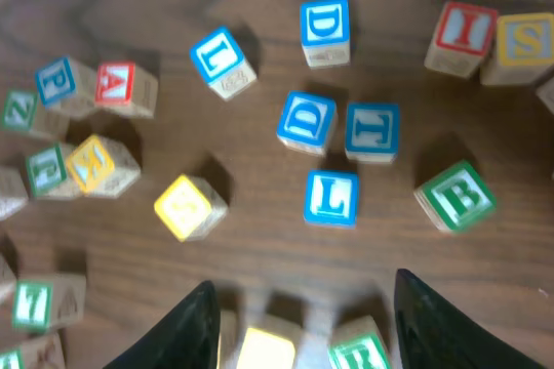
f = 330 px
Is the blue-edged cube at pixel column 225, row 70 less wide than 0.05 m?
yes

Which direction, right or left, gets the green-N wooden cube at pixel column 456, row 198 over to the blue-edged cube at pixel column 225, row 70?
left

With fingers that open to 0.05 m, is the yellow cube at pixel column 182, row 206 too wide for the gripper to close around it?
no

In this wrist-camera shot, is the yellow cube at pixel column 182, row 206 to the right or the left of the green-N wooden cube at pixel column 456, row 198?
left

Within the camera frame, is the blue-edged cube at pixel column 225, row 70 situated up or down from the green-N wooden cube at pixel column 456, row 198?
up

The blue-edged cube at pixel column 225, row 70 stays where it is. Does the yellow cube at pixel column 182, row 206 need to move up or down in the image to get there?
up

